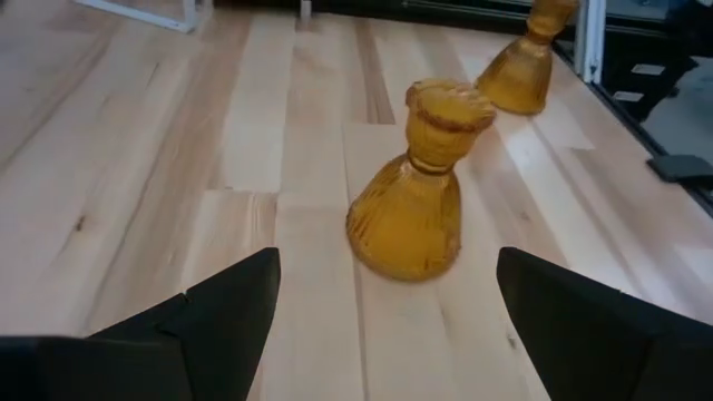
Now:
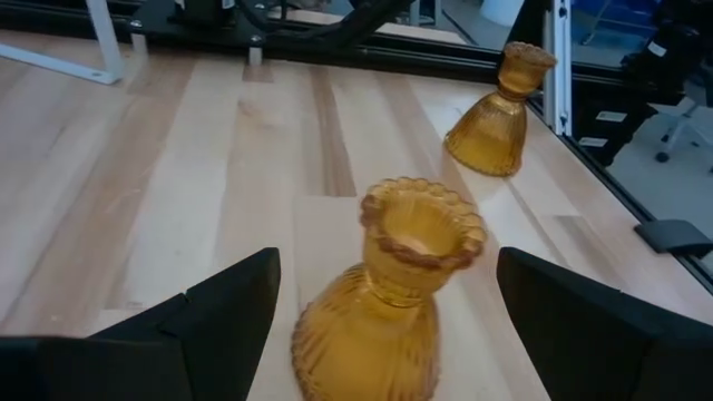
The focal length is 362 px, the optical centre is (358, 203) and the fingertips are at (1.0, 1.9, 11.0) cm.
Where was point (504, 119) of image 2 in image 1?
[530, 62]
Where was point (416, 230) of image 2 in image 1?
[445, 113]
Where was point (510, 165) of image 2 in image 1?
[534, 105]
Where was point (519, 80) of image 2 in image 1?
[546, 23]
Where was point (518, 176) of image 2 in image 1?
[541, 116]
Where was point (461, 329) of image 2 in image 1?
[480, 223]
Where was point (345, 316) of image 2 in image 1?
[389, 193]
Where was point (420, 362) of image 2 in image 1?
[444, 227]
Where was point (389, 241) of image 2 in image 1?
[426, 112]
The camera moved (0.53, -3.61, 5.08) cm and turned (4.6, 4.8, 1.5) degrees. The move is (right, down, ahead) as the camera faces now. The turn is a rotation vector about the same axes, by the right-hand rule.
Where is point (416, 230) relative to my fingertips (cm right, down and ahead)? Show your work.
In image 1: (445, 113)
Lens distortion: small
Without the rotation = (445, 113) rotated by (-4.6, -4.8, -1.5) degrees = (410, 143)
Parallax in y = 143 - 230 = -87 px
Pixels from centre = 143 - 203 = -60 px
Depth = (focal length * move down - pixels from centre * move ahead) / parallax = (362 * (-3.61) - (-60) * 5.08) / (-87) = (-1306.82 - (-304.8)) / (-87) = -1002.02 / (-87) = 11.5 cm
Right of the camera = (x - centre x) * depth / focal length = (416 - 358) * 11.5 / 362 = 1.8 cm
Down from the camera = (y - centre y) * depth / focal length = (230 - 203) * 11.5 / 362 = 0.9 cm
From the fingertips = (right, down, depth) - fingertips = (1.8, 0.9, 11.5) - (1.0, 1.9, 11.0) = (0.8, -1.0, 0.5) cm
Is that point where the fingertips would close? maybe
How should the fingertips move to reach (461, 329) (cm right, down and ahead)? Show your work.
In image 1: (480, 223)
Lens distortion: small
Without the rotation = (480, 223) rotated by (-4.6, -4.8, -1.5) degrees = (449, 249)
Parallax in y = 249 - 329 = -80 px
Pixels from centre = 249 - 203 = 46 px
Depth = (focal length * move down - pixels from centre * move ahead) / parallax = (362 * (-3.61) - 46 * 5.08) / (-80) = (-1306.82 - 233.68) / (-80) = -1540.5 / (-80) = 19.3 cm
Right of the camera = (x - centre x) * depth / focal length = (461 - 358) * 19.3 / 362 = 5.5 cm
Down from the camera = (y - centre y) * depth / focal length = (329 - 203) * 19.3 / 362 = 6.7 cm
From the fingertips = (right, down, depth) - fingertips = (5.5, 6.7, 19.3) - (1.0, 1.9, 11.0) = (4.5, 4.8, 8.3) cm
Is that point where the fingertips would close? no
